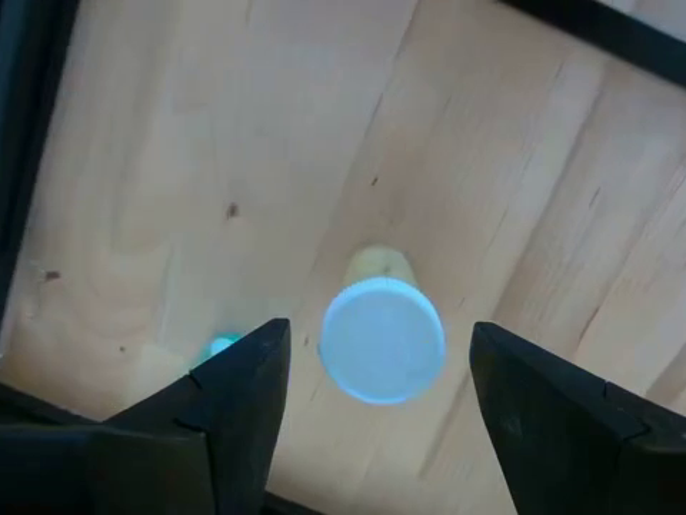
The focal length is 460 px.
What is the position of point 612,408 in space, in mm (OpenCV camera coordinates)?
(37, 21, 64)

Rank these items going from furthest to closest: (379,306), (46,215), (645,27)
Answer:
(46,215) → (645,27) → (379,306)

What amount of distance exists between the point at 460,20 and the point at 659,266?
9.8 centimetres

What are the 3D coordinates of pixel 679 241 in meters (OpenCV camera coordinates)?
(0.104, -0.005, 0.143)

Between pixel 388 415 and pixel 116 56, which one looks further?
pixel 388 415

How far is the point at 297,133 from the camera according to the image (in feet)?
0.471

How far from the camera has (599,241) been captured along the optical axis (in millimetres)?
145

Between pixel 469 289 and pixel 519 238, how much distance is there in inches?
0.89

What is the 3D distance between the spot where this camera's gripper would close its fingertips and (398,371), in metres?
0.021

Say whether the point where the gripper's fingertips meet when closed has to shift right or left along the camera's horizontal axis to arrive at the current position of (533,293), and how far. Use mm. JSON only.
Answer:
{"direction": "right", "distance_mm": 52}

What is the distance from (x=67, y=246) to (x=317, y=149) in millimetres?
93

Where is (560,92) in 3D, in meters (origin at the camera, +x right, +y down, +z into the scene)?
(0.064, -0.048, 0.136)

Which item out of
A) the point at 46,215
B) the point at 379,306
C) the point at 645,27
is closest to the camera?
the point at 379,306

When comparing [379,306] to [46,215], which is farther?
[46,215]

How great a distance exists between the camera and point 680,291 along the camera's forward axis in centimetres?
14.6

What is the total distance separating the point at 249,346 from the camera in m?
0.087

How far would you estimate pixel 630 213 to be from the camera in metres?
0.142

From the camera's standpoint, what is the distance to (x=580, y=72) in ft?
0.439

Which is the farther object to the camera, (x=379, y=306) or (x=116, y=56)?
(x=116, y=56)

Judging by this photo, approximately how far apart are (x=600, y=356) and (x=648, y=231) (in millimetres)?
43

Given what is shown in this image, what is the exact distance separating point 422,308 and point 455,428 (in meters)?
0.096

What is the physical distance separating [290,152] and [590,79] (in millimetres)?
91

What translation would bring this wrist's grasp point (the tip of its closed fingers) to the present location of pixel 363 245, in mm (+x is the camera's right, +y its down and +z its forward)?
(-3, -24, 41)

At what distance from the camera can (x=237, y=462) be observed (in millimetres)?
68

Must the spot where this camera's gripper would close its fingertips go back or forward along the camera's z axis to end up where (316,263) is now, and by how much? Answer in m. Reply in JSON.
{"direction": "forward", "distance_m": 0.043}

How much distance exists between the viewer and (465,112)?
13.9 centimetres

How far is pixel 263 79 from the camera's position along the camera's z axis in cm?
14.1
